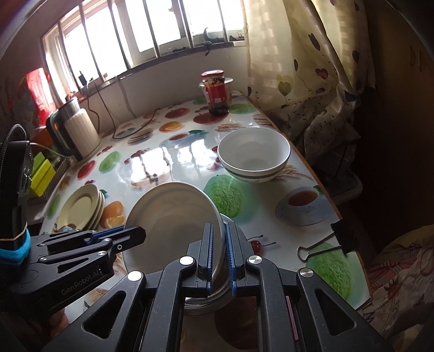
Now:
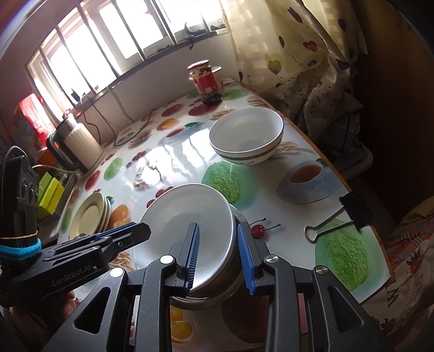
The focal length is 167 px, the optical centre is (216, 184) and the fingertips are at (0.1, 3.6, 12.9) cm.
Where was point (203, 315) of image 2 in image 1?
[195, 322]
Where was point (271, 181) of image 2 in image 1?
[270, 201]
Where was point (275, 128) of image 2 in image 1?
[282, 152]
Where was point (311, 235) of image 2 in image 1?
[303, 255]
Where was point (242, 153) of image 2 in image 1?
[249, 171]
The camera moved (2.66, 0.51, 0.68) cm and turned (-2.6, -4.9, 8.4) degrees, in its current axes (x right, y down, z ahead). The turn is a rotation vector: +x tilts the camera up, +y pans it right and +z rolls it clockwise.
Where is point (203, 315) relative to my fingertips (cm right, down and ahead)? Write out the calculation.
Same point in image 1: (195, 322)
Lens distortion: too large to triangulate
Depth by eye: about 14.6 cm
Right of the camera: about -1.6 cm
Down from the camera: about 15.0 cm
Offset = (right, down, depth) - fingertips = (-1.6, 15.0, 14.6) - (0.1, 3.6, 12.9) = (-1.7, 11.4, 1.7) cm
Between the fingers? no
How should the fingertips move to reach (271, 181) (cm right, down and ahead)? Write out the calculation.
Same point in image 1: (270, 201)
Lens distortion: too large to triangulate
Depth by eye: about 22.9 cm
Right of the camera: about 7.8 cm
Down from the camera: about -0.3 cm
Offset = (right, down, depth) - fingertips = (7.8, -0.3, 22.9) - (0.1, 3.6, 12.9) = (7.7, -3.9, 10.0) cm
Between the fingers? no
